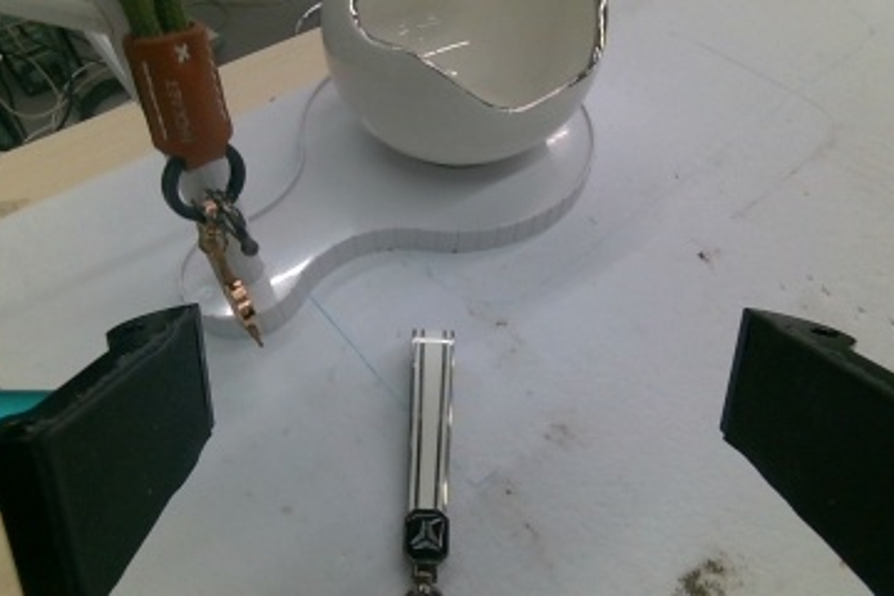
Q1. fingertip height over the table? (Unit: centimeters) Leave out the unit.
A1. 11.5

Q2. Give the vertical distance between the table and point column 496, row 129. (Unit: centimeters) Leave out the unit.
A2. 5.9

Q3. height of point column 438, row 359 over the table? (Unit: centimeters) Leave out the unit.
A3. 1.6

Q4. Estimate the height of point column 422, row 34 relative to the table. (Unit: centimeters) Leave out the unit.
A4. 4.7

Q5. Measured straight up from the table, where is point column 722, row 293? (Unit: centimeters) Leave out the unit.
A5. 0.0

